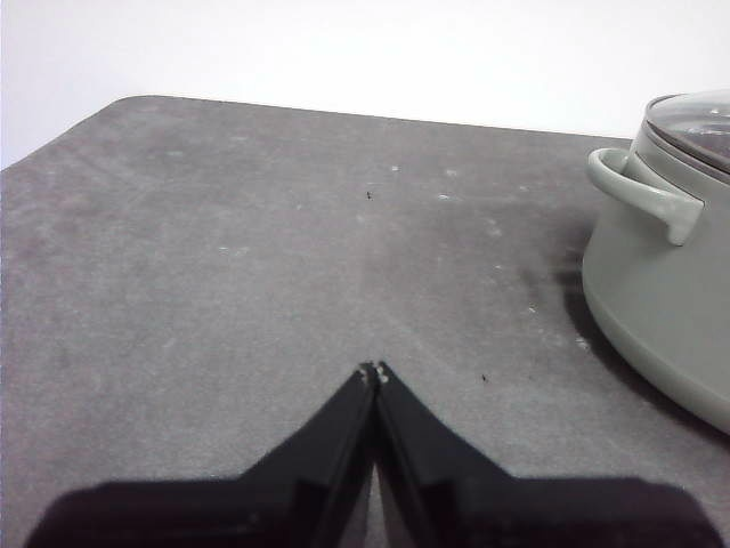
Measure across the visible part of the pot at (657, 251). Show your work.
Real size ≈ 18.1 cm
Edges: (656, 99), (656, 385)
Size in the image = 385 - 99 = 286 px
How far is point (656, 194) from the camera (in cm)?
25.4
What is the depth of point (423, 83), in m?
0.732
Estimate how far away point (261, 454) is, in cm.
24.8
